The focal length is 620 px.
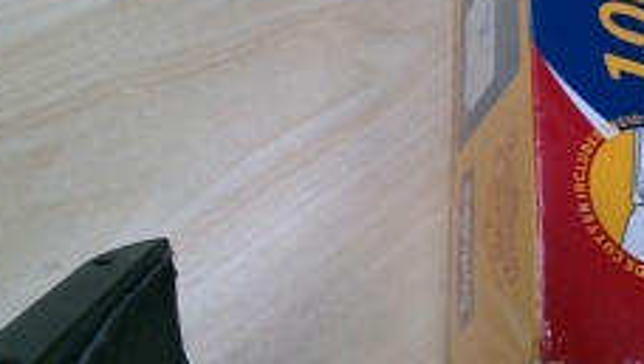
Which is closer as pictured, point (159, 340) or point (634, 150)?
point (159, 340)

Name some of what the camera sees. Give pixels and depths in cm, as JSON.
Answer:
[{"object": "box", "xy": [608, 119], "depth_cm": 13.0}]

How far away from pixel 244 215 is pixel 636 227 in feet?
0.308

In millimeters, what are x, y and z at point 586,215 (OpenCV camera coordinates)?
(54, 7, 120)

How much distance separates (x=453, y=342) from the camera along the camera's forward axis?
15.3cm

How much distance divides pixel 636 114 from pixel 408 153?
6.4 cm

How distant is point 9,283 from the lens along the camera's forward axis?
0.146 m

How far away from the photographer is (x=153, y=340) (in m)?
0.090

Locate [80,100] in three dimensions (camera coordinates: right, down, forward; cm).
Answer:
(-6.3, -2.1, 16.8)

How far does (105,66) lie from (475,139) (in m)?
0.101

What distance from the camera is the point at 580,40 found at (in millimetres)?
138

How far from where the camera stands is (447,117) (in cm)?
18.4

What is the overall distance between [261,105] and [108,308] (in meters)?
0.105

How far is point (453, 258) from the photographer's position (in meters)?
0.164

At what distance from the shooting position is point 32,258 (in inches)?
5.87

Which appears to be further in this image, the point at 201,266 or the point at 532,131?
the point at 201,266

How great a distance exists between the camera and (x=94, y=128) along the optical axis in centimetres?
16.5

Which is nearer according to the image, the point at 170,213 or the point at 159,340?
the point at 159,340
